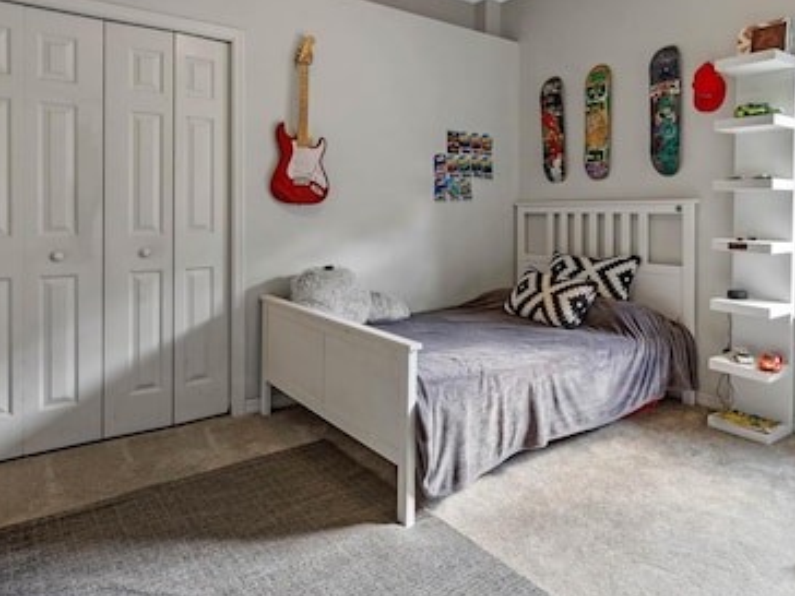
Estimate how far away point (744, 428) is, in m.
2.801
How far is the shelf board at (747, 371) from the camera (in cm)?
277.0
